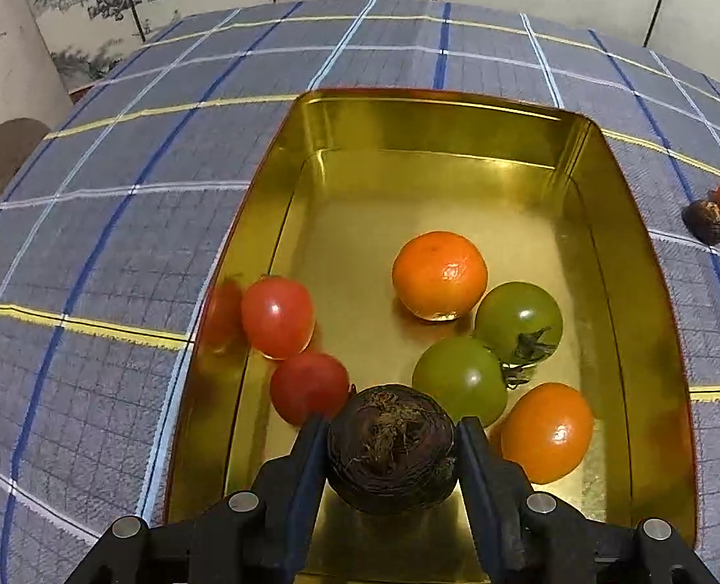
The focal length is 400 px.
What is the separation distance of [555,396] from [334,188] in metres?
0.166

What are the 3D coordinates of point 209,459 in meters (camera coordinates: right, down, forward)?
(-0.056, 0.060, 0.130)

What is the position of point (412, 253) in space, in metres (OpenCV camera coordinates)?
(0.022, -0.016, 0.166)

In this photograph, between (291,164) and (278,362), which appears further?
(291,164)

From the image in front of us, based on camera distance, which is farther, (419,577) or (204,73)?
(204,73)

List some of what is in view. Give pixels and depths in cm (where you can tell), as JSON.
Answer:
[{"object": "orange tomato", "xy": [547, 432], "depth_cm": 12.1}, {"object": "mandarin", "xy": [439, 274], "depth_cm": 15.8}, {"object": "dark brown water chestnut", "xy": [392, 458]}, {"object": "gold tin", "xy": [441, 123], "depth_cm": 22.3}]

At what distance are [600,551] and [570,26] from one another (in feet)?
2.002

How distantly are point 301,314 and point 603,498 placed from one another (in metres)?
0.152

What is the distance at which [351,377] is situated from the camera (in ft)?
0.556

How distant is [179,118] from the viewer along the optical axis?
0.304 metres

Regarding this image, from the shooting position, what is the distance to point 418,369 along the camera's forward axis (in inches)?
5.66

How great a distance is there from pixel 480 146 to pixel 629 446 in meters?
0.191

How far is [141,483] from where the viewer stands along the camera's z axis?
14.8cm

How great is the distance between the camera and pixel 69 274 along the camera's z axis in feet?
0.719

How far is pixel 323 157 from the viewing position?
0.243 metres

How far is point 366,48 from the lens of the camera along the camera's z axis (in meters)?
0.349

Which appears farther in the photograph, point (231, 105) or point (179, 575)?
point (231, 105)

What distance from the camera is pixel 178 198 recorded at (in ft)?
0.799
